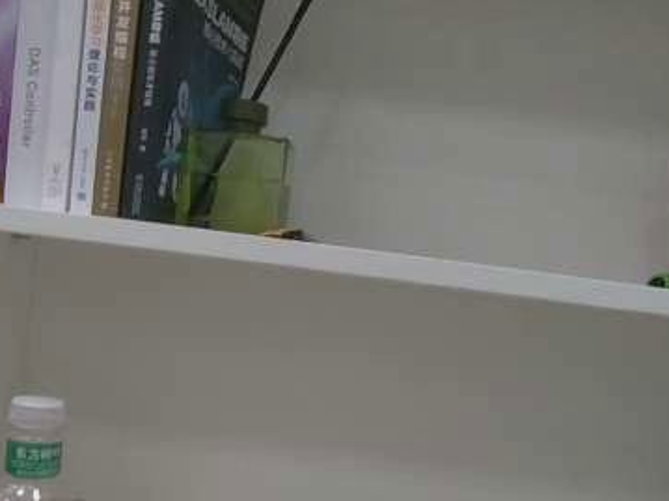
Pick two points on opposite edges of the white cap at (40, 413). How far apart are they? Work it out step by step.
Physical span ≈ 4.0 cm
Edges: (8, 413), (64, 413)
Span in the image = 64 - 8 = 56 px
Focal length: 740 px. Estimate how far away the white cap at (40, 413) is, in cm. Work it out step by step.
Depth = focal length · physical span / span in the image = 740 · 4.0 / 56 = 52.9 cm
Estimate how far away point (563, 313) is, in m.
0.748
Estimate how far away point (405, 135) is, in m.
0.735
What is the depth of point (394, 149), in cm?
73.7
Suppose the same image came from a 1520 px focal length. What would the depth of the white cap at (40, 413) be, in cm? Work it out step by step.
Depth = focal length · physical span / span in the image = 1520 · 4.0 / 56 = 108.6 cm
